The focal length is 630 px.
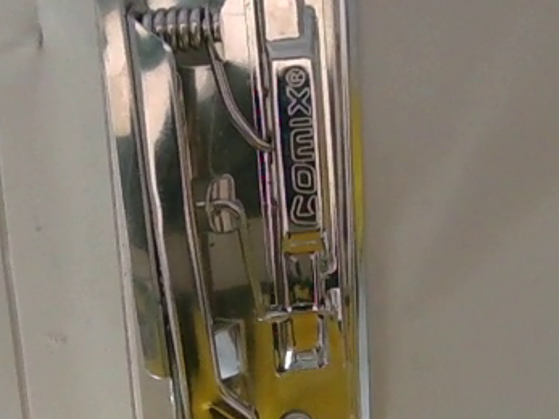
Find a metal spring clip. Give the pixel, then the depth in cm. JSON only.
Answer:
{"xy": [268, 189], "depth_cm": 9.0}

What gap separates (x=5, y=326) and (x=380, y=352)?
6.1cm

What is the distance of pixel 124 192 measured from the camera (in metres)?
0.09

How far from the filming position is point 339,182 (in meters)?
0.09

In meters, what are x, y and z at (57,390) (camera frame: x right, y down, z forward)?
(-0.036, 0.030, 0.100)

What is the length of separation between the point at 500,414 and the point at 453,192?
1.47 inches

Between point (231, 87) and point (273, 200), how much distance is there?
0.055ft

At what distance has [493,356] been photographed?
0.336 ft

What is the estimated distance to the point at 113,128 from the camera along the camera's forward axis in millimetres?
87

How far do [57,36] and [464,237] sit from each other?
7.0 cm

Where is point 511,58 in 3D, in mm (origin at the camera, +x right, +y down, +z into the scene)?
(35, -22, 99)

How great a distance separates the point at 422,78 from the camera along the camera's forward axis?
9.8 centimetres

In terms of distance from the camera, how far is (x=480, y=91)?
0.10 metres

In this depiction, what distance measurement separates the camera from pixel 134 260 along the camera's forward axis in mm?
89

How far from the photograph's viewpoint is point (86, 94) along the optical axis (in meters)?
0.10
